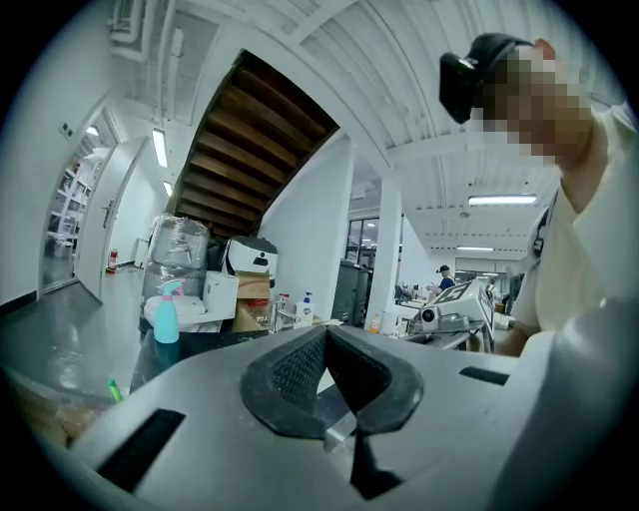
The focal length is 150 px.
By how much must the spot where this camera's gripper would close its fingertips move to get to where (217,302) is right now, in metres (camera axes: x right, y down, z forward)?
(-0.796, 0.316, 0.858)

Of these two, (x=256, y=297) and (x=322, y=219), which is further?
(x=322, y=219)

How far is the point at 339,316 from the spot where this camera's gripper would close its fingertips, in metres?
1.633

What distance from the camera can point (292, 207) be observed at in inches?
76.00

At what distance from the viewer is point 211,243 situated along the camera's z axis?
182.2 centimetres

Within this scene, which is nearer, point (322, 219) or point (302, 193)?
point (322, 219)

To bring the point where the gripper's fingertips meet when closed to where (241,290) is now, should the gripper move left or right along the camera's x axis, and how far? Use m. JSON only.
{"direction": "left", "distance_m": 0.668}

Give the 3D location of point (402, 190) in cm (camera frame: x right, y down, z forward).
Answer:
(149.9, -118.9, 249.8)

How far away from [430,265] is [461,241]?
1987 mm

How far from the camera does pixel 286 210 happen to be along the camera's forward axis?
6.648 feet

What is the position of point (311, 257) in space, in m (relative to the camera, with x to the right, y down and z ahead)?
(-0.111, 0.042, 1.464)

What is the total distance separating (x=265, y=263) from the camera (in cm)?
152.9

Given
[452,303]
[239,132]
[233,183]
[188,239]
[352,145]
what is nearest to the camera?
[452,303]

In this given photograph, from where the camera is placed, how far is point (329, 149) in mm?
1674

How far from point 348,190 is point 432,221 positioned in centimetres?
308.6

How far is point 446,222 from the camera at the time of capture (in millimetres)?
3168

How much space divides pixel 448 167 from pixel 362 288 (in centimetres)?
223.4

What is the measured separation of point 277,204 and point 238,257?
49.01 inches

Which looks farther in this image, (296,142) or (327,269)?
(296,142)

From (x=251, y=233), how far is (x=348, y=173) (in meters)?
1.920

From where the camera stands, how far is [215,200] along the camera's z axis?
181.5 cm

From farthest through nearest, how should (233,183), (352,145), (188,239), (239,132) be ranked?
(233,183)
(352,145)
(239,132)
(188,239)

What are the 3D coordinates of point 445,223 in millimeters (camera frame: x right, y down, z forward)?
(3210, -801, 3246)

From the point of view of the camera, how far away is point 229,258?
4.551 feet

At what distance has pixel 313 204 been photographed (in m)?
1.638

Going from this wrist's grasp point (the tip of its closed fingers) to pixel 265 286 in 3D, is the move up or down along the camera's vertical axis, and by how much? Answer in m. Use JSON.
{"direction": "down", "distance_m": 0.249}

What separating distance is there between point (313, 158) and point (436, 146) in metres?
1.565
